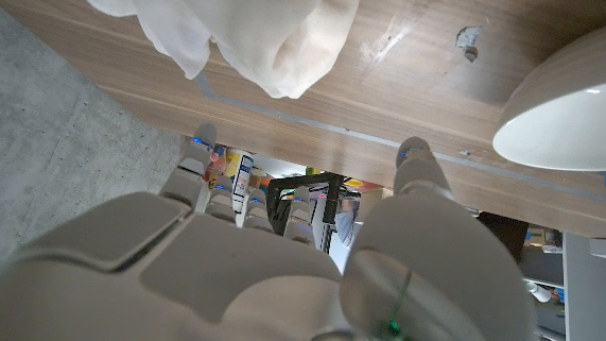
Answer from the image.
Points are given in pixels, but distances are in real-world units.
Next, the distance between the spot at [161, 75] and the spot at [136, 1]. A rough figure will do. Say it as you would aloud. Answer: Two hundred eighteen millimetres
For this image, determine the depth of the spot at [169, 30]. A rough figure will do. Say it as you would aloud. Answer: One hundred seventy-eight millimetres
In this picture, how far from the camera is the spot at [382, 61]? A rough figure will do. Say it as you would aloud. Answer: Two hundred thirty-two millimetres
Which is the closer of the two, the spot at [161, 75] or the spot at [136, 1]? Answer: The spot at [136, 1]
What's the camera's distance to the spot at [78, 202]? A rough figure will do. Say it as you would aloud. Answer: Four hundred sixty-two millimetres
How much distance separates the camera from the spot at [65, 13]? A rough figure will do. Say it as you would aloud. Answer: Two hundred seventy-five millimetres
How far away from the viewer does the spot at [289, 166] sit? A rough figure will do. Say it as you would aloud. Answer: Nine hundred thirty-five millimetres
